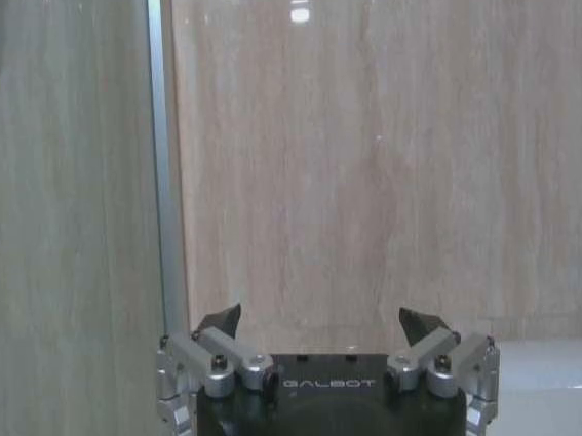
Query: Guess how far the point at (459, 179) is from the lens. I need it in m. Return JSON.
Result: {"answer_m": 0.581}
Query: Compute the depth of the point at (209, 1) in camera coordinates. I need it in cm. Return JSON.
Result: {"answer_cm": 60.4}
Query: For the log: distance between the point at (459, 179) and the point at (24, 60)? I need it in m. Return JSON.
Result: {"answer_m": 0.795}
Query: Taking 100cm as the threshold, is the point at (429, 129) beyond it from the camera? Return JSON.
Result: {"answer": false}
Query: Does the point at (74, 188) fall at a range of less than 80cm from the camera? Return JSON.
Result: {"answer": true}
